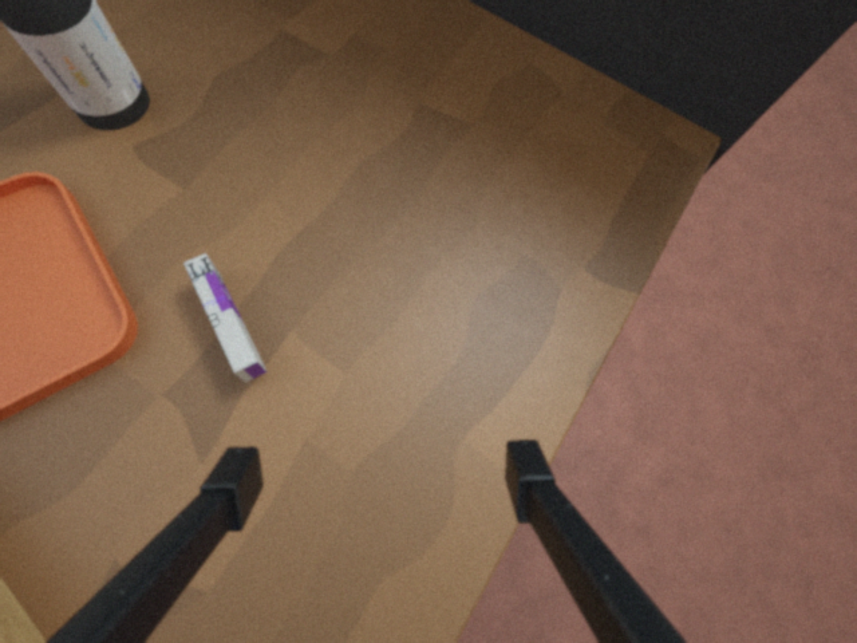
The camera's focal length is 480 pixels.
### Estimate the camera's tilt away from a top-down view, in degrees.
21

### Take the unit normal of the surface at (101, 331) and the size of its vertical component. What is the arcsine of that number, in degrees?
90

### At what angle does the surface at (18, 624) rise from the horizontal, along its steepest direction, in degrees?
90

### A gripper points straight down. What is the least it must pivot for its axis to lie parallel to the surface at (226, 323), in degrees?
90

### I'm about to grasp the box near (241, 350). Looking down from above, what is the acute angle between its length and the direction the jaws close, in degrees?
61

